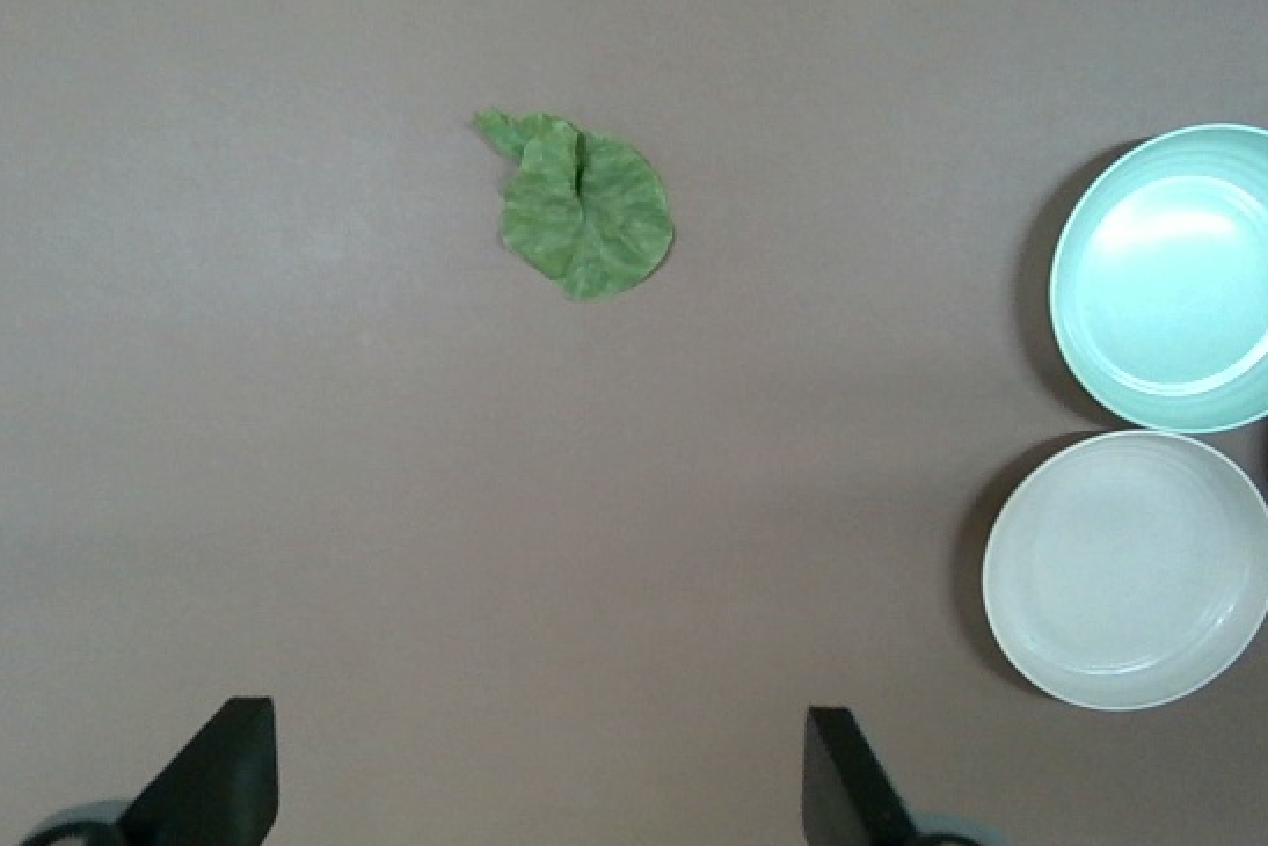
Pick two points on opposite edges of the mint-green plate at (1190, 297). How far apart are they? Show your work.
Physical size ~ 19.6 cm
Edges: (1191, 128), (1191, 432)
Size in pixels = 432 - 128 = 304 px
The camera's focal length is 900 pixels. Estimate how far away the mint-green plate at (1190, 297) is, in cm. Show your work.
Distance from the camera = focal length * physical size / size in pixels = 900 * 19.6 / 304 = 58.0 cm
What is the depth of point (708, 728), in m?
0.655
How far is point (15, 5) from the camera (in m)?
0.592
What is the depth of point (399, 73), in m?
0.593
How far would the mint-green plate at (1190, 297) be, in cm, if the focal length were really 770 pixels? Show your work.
Distance from the camera = focal length * physical size / size in pixels = 770 * 19.6 / 304 = 49.6 cm
